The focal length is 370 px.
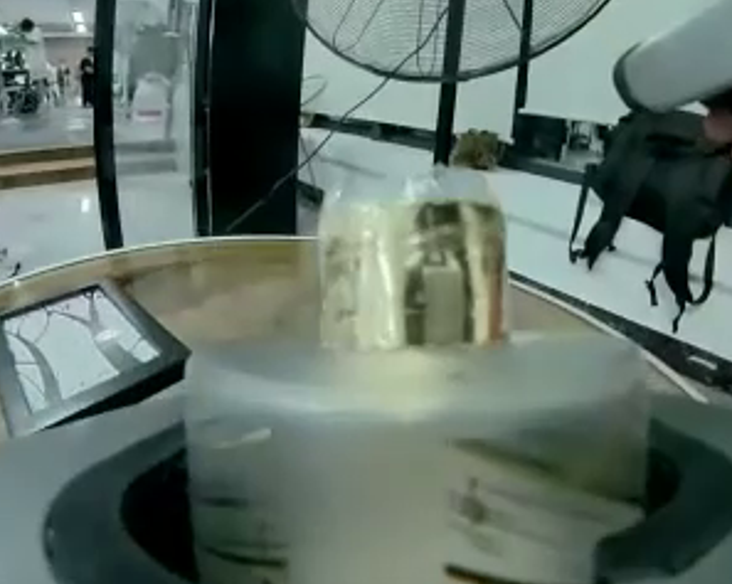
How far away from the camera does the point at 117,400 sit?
19.7cm

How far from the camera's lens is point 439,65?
1.993 ft

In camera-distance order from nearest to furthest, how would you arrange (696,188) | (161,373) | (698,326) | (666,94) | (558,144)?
(666,94), (161,373), (696,188), (698,326), (558,144)

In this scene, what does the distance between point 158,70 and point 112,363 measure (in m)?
1.116

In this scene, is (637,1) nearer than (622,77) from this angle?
No

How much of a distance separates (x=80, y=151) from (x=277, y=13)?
7.609ft

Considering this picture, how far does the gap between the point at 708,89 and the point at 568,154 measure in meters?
1.357

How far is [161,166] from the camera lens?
1.103 metres

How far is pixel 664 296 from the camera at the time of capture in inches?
33.19

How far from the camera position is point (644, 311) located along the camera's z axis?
0.911m

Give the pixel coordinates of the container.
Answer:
(422, 526)

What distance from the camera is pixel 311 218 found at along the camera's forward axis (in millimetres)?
1931

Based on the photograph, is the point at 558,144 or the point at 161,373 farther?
the point at 558,144

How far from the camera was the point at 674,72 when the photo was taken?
7.7 cm

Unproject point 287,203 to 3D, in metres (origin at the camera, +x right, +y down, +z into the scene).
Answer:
(-0.332, -0.357, 1.501)

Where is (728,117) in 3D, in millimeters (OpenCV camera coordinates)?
(139, -58, 92)

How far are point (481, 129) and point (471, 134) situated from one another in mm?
145

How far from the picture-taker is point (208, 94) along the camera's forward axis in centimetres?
110.4
